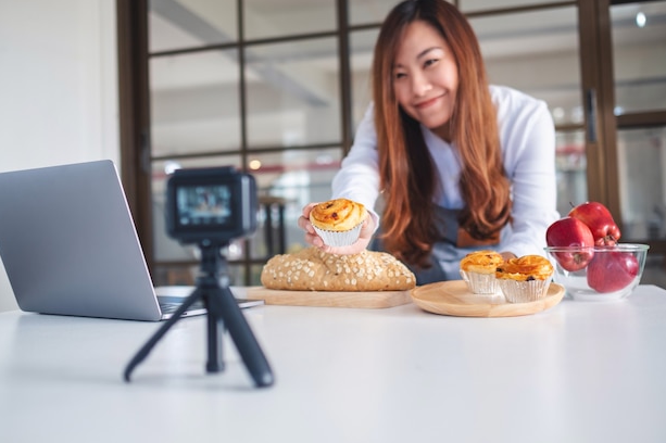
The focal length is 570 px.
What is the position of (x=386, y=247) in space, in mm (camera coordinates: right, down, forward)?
(163, 78, 1751)

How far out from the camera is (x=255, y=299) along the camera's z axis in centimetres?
112

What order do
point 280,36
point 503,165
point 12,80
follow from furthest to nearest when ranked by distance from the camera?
point 280,36 > point 12,80 > point 503,165

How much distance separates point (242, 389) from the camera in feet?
1.59

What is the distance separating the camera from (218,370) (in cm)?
53

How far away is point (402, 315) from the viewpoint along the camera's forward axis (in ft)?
2.97

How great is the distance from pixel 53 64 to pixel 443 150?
5.92ft

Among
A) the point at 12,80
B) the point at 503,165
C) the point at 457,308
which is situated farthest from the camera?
the point at 12,80

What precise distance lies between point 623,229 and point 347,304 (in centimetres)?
216

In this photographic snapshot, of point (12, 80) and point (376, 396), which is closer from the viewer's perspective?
point (376, 396)

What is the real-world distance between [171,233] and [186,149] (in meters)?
2.98

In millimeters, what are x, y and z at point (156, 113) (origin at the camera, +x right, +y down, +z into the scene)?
(-1031, -633, 3347)

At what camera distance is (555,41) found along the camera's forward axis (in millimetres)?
2774

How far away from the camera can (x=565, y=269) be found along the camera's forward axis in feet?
3.27

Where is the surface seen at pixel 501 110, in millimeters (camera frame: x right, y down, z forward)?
(496, -328, 1679)

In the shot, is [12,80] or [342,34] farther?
[342,34]

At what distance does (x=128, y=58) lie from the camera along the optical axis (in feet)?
10.5

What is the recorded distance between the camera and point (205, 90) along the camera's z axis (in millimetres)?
3236

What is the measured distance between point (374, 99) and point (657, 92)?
1.72 m

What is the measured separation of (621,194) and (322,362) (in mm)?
2560

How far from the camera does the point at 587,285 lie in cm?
100

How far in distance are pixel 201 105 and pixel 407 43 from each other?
1903mm
